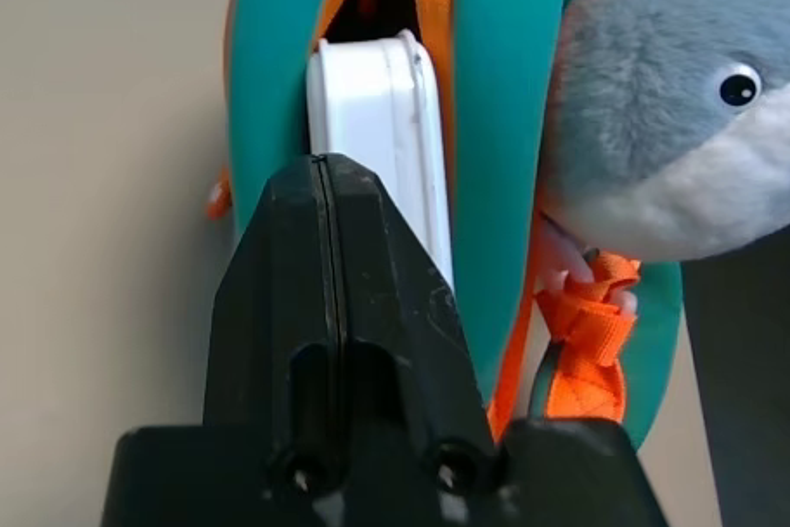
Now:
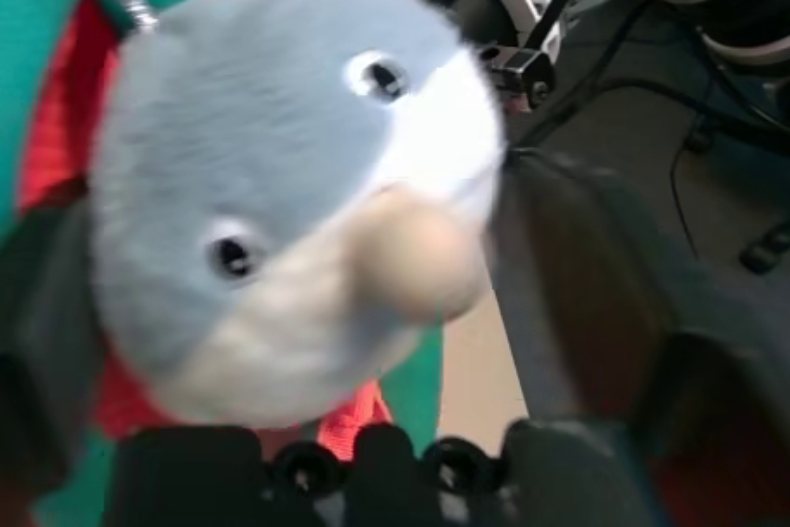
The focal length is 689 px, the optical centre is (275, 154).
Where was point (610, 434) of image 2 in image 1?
on the gripper
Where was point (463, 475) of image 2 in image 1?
on the gripper
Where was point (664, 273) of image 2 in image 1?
on the gripper
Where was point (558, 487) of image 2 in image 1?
on the gripper
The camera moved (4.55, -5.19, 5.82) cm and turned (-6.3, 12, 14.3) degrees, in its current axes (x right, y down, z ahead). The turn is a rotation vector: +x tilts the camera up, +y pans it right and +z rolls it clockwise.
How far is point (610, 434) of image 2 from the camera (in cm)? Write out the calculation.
In image 1: it moves with the camera, so can't triangulate
Estimated depth: about 6.8 cm
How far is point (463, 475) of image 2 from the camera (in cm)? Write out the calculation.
In image 1: it moves with the camera, so can't triangulate
Estimated depth: about 7.0 cm
